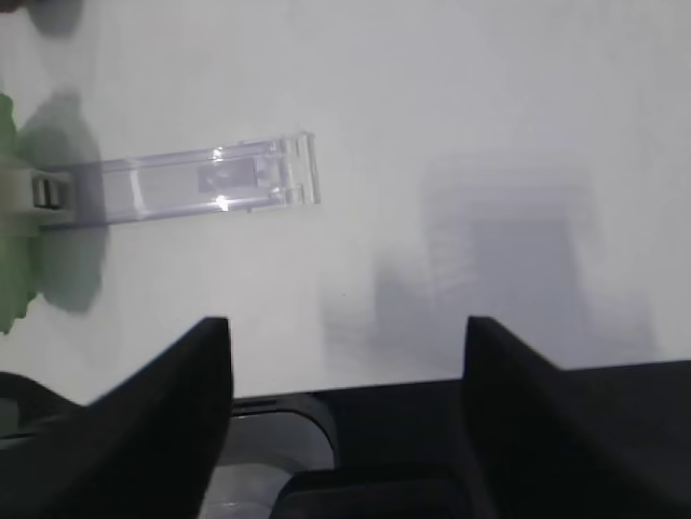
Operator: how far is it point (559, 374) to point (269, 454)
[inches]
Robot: The actual distance between point (559, 374) and point (269, 454) is close to 8.7 inches.
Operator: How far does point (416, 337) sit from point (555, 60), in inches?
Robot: The distance separating point (555, 60) and point (416, 337) is roughly 6.4 inches.
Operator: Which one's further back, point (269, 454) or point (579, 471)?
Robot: When point (269, 454) and point (579, 471) are compared by camera distance, the farther is point (269, 454).
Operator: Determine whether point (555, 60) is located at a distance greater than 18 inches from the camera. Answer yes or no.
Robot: no
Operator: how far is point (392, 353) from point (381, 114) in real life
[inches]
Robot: The estimated distance from point (392, 353) to point (381, 114) is 5.0 inches.
